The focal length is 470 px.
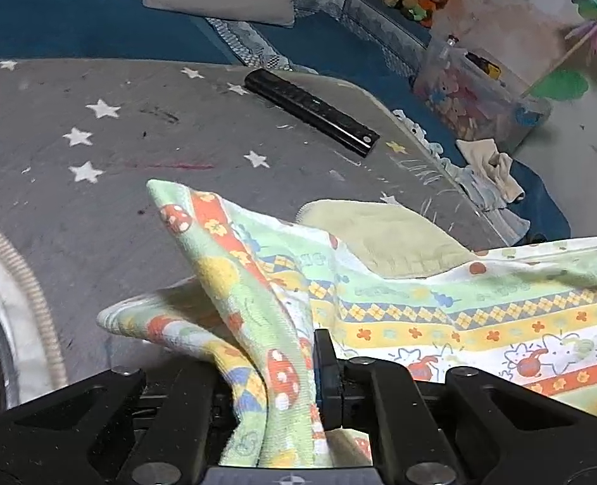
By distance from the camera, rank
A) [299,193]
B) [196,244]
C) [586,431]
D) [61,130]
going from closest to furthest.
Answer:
[586,431], [196,244], [61,130], [299,193]

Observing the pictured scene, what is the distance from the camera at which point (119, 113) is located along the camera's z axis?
1.292ft

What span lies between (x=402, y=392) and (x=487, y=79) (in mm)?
1438

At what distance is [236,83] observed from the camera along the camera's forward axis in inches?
20.18

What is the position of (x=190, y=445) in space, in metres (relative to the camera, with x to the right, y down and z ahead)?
(-0.017, 0.031, 0.067)

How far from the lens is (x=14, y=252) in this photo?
0.258 m

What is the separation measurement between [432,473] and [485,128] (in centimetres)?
147.8

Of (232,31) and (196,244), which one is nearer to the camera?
(196,244)

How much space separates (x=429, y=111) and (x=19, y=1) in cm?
139.2

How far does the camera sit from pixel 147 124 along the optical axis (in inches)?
15.64

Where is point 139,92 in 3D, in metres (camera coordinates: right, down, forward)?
(-0.156, -0.146, 0.428)

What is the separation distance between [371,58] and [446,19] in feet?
1.255

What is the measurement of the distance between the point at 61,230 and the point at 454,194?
414 millimetres

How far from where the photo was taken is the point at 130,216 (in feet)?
1.038

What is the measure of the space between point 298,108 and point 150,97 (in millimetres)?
161

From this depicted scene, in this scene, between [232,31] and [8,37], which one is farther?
[232,31]

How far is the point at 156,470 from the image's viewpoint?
61mm

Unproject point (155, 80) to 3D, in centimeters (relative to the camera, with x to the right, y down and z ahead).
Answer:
(-14.9, -16.7, 45.4)

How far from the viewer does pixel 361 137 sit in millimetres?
495

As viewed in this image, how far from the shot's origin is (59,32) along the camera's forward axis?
1.100 metres

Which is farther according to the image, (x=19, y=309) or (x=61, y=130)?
(x=61, y=130)

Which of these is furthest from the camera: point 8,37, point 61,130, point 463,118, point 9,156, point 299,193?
point 463,118

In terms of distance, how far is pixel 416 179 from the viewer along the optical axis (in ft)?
1.686
